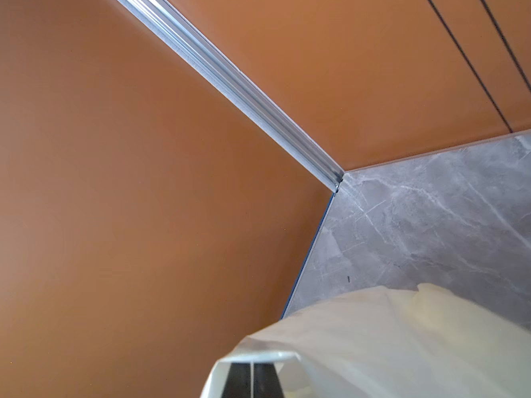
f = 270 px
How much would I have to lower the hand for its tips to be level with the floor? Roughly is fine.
285 millimetres

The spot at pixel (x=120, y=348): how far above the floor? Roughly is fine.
237 millimetres

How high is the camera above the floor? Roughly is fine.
344 millimetres

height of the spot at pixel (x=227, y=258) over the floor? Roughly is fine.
138 millimetres

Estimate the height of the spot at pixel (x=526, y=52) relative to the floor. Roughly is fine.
90 millimetres

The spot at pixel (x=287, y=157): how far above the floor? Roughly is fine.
121 millimetres

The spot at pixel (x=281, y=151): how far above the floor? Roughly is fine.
141 millimetres

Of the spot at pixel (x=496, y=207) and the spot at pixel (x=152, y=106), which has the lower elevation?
the spot at pixel (x=496, y=207)

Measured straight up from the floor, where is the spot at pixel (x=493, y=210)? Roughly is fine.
0 millimetres

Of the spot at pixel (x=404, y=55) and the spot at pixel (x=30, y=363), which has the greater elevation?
the spot at pixel (x=30, y=363)

